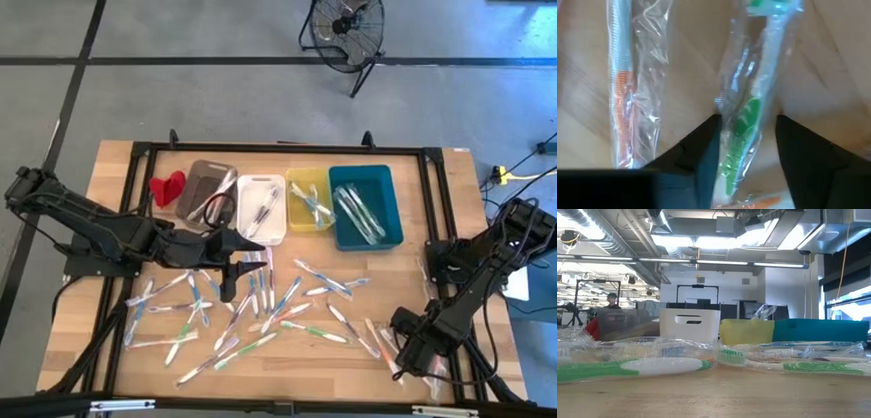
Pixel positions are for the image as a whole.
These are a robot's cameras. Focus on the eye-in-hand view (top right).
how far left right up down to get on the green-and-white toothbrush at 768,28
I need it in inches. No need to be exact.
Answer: Right by 0 inches; up by 2 inches.
